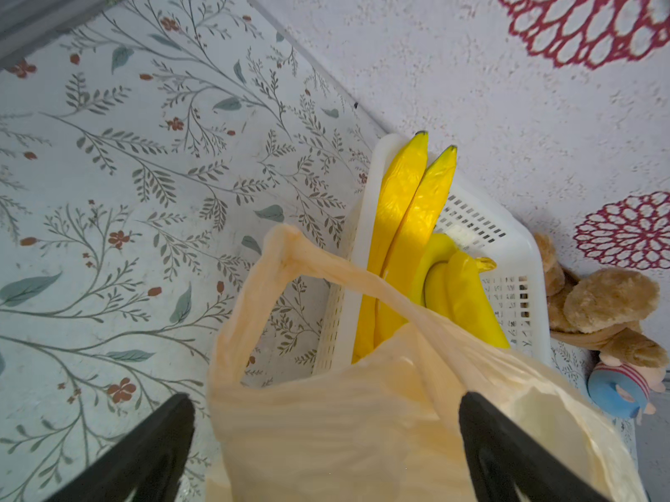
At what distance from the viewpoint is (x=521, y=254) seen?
0.346m

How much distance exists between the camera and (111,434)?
19.4cm

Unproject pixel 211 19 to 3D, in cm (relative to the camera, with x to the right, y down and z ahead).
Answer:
(-13.7, -24.1, 30.9)

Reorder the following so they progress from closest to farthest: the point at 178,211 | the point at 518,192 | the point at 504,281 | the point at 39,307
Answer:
the point at 39,307 → the point at 178,211 → the point at 504,281 → the point at 518,192

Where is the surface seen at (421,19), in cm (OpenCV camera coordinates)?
(9.4, -23.7, 30.5)

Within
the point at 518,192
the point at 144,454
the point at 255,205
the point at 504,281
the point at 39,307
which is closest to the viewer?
the point at 144,454

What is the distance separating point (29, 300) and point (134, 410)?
9.9cm

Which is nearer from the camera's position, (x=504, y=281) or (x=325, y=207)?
(x=325, y=207)

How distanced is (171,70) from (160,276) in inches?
7.53

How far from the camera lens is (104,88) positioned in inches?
9.46

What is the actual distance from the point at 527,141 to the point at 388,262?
276 mm

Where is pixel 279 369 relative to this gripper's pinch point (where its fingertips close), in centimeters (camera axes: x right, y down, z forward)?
(-5.0, 5.2, 16.2)

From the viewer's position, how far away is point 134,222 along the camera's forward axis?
22.9 cm

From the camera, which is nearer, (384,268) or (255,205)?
(384,268)

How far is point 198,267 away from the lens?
0.803 ft

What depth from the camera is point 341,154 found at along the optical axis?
35.5 centimetres

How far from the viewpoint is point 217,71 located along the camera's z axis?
11.71 inches

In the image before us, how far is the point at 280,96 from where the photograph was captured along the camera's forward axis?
1.085ft

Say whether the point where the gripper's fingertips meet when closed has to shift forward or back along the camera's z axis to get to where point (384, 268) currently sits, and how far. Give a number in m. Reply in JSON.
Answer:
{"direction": "forward", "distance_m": 0.164}

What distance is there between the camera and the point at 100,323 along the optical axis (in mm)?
204

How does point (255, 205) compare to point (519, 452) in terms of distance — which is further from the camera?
point (255, 205)

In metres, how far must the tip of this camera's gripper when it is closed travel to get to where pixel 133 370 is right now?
0.189

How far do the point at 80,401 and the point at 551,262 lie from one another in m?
0.541

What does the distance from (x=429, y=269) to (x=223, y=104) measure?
0.286 metres

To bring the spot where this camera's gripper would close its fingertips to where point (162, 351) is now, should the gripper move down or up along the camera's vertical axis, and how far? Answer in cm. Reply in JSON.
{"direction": "down", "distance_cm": 2.3}

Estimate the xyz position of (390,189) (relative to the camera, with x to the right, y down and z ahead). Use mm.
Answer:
(48, -50, 243)

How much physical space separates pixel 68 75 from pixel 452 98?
39.6 cm
